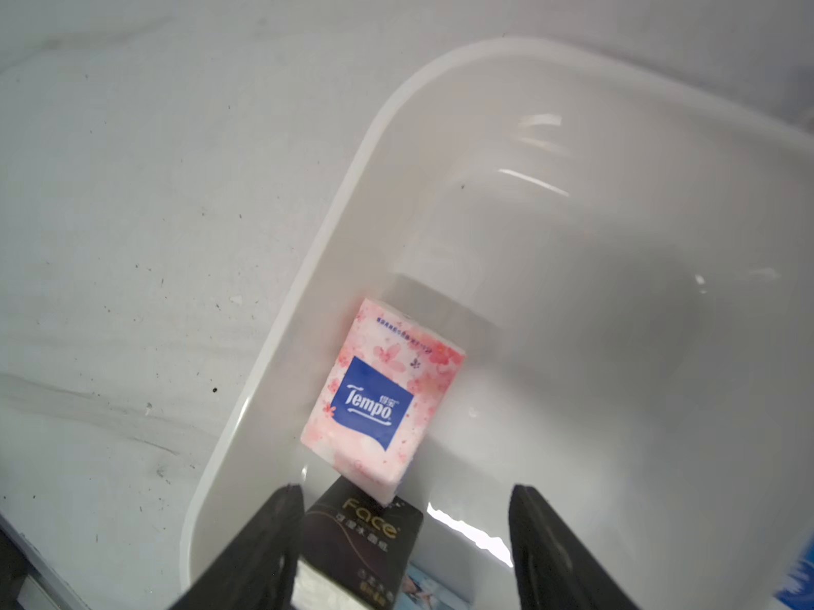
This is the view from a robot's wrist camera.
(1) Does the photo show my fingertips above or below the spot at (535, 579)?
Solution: In the photo, the fingertips are above the spot at (535, 579).
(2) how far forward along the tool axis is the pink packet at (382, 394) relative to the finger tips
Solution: Around 6.1 cm to go.
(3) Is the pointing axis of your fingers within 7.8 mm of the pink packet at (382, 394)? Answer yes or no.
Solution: no
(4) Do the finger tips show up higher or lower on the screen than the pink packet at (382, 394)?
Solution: The finger tips are lower in the image.
